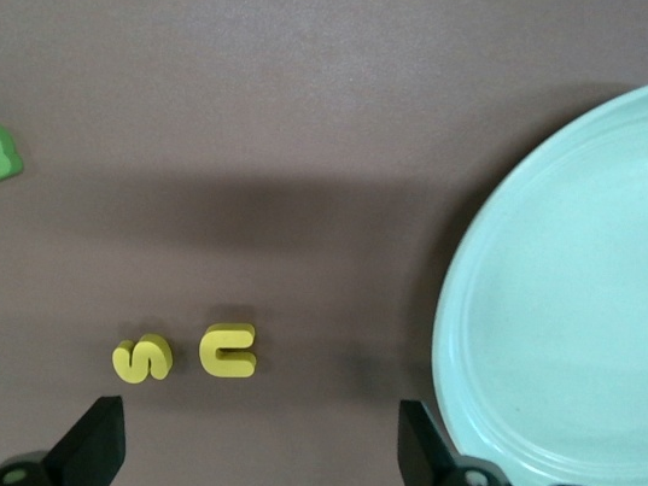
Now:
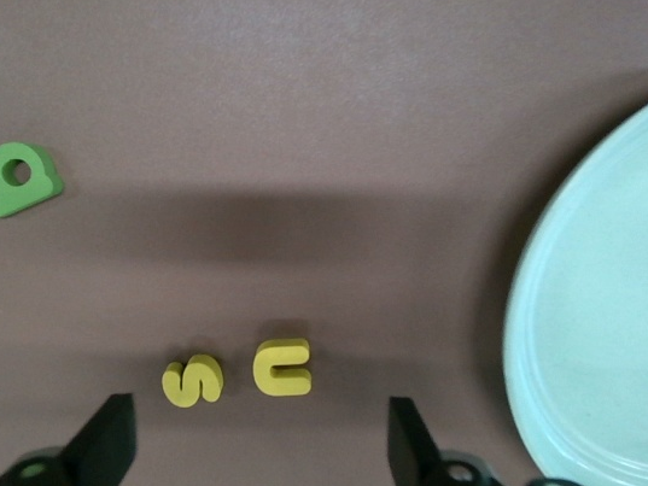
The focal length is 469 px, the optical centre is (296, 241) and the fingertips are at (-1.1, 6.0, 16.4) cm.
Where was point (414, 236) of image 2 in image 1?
[359, 231]
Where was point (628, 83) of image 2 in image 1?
[567, 96]
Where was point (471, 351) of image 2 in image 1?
[407, 342]
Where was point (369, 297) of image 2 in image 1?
[313, 286]
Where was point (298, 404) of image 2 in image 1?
[242, 385]
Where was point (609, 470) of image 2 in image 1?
[533, 462]
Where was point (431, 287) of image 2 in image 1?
[372, 280]
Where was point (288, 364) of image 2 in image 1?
[233, 347]
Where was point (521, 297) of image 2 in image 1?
[456, 296]
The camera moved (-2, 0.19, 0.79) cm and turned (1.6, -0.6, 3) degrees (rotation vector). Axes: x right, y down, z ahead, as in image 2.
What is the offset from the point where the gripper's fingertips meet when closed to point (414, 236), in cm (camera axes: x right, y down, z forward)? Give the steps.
Match in image 1: (359, 231)
Lens distortion: small
Corrected for the turn = (359, 231) rotated by (-1.6, 0.6, -3) degrees = (364, 241)
Disparity in x = 364 - 414 = -50 px
Pixels from centre = 364 - 296 = 68 px
Depth = (focal length · move right - pixels from centre · move ahead) / disparity = (469 · (-2) - 68 · 0.79) / (-50) = (-938 - 53.72) / (-50) = -991.72 / (-50) = 19.8 cm
Right of the camera = (x - centre x) · depth / focal length = (414 - 296) · 19.8 / 469 = 5.0 cm
Down from the camera = (y - centre y) · depth / focal length = (236 - 241) · 19.8 / 469 = -0.2 cm
From the fingertips = (right, down, depth) - fingertips = (5.0, -0.2, 19.8) - (-1.1, 6.0, 16.4) = (6.1, -6.2, 3.4) cm
Would closing now pinch that exact spot? no
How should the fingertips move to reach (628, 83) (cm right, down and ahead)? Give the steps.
Match in image 1: (567, 96)
Lens distortion: small
Corrected for the turn = (567, 96) rotated by (-1.6, 0.6, -3) degrees = (564, 95)
Disparity in x = 564 - 628 = -64 px
Pixels from centre = 564 - 296 = 268 px
Depth = (focal length · move right - pixels from centre · move ahead) / disparity = (469 · (-2) - 268 · 0.79) / (-64) = (-938 - 211.72) / (-64) = -1149.72 / (-64) = 18.0 cm
Right of the camera ≈ 12.9 cm
Down from the camera ≈ -6.2 cm
From the fingertips = (right, down, depth) - fingertips = (12.9, -6.2, 18.0) - (-1.1, 6.0, 16.4) = (14.0, -12.2, 1.6) cm
Would closing now pinch that exact spot? no
